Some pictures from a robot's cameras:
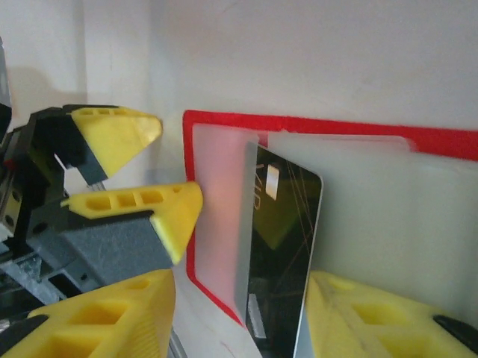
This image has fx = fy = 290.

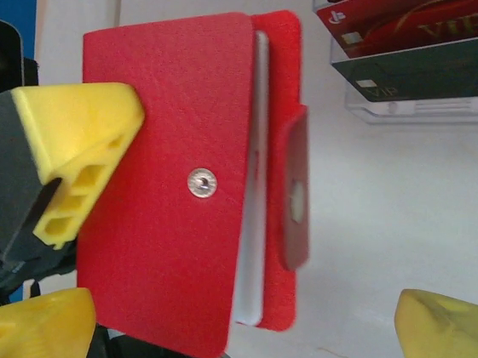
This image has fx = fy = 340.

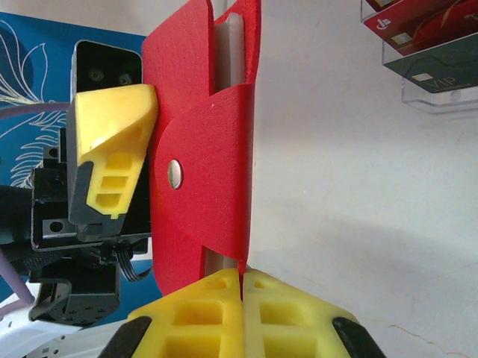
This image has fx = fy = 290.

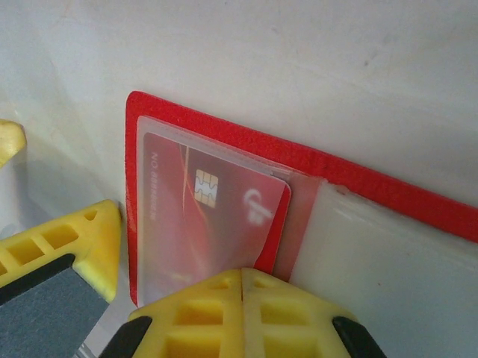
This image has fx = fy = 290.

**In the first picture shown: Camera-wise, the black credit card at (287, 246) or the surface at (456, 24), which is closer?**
the surface at (456, 24)

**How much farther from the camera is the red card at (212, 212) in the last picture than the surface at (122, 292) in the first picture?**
0.9 in

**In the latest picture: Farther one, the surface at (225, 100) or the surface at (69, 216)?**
the surface at (69, 216)

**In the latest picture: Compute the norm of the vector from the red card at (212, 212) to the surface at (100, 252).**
1.9 in

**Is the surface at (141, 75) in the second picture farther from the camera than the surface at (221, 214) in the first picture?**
no

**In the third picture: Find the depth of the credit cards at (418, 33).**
7.1 in

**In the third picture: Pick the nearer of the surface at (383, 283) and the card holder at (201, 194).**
the card holder at (201, 194)

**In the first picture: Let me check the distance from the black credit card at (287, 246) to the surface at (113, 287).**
2.6 in

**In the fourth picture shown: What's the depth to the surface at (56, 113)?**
5.7 in

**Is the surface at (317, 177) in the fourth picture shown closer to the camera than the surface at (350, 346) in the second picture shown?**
yes

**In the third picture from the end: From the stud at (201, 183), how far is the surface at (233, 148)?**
0.6 in

